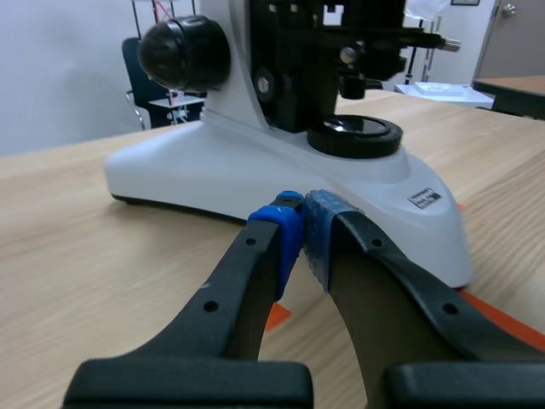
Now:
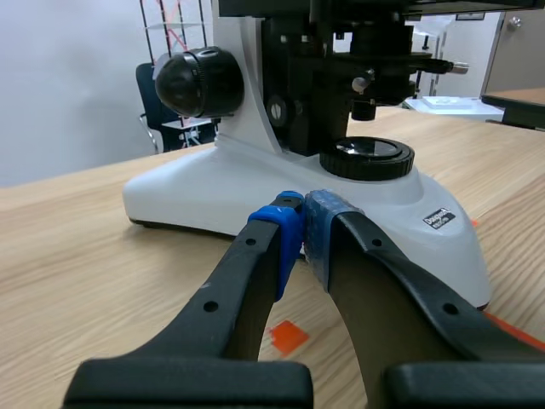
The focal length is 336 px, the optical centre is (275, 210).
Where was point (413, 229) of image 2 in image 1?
[398, 208]
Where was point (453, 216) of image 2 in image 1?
[439, 197]
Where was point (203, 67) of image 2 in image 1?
[188, 37]
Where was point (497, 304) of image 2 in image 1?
[478, 285]
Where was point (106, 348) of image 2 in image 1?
[84, 323]
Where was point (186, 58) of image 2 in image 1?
[170, 26]
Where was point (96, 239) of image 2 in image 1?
[77, 215]
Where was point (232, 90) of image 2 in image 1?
[219, 63]
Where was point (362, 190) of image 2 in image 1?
[349, 168]
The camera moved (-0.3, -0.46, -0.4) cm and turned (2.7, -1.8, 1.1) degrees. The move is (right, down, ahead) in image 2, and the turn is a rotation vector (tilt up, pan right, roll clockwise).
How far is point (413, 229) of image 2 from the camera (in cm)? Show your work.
In image 1: (398, 208)
Lens distortion: small
Without the rotation = (398, 208) rotated by (-2.7, 1.8, -1.1) degrees = (410, 221)
Shift in y = 221 - 229 = -8 px, too small to triangulate
Estimated depth ≈ 19.5 cm
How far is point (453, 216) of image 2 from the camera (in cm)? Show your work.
In image 1: (439, 197)
Lens distortion: small
Without the rotation = (439, 197) rotated by (-2.7, 1.8, -1.1) degrees = (452, 209)
Shift in y = 209 - 216 = -7 px, too small to triangulate
Estimated depth ≈ 20.9 cm
